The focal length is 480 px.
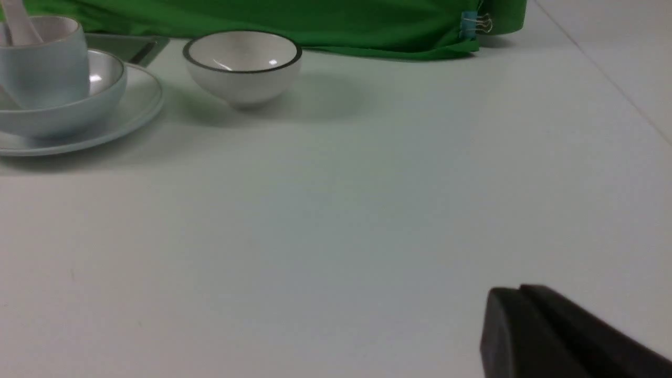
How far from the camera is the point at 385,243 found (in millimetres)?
334

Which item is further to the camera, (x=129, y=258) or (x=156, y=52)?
(x=156, y=52)

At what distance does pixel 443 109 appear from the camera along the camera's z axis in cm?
50.4

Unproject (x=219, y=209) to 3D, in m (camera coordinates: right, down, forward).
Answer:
(-0.094, 0.009, 0.354)

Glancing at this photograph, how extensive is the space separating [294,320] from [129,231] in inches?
5.46

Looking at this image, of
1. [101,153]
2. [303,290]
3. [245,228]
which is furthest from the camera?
[101,153]

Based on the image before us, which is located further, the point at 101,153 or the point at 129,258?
the point at 101,153

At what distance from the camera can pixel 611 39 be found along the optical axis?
71.3 centimetres

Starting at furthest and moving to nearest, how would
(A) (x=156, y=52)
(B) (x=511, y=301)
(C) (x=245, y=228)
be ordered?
(A) (x=156, y=52), (C) (x=245, y=228), (B) (x=511, y=301)

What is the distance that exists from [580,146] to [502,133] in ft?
0.241

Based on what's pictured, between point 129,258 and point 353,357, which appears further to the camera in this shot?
point 129,258

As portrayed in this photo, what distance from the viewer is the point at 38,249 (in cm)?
31.2

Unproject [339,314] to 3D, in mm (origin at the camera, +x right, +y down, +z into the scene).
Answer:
(-4, 70, 283)

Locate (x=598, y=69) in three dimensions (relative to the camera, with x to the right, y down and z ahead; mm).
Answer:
(325, -165, 616)

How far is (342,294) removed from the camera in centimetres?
29.6

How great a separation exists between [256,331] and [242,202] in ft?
0.394

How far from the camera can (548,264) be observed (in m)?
0.327

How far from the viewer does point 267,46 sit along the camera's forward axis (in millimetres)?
497

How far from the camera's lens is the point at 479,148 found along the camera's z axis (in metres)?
0.445

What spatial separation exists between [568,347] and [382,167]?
32.8 cm

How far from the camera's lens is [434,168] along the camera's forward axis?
1.356 feet

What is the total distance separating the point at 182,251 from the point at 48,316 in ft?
0.270

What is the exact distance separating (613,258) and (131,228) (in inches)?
13.30
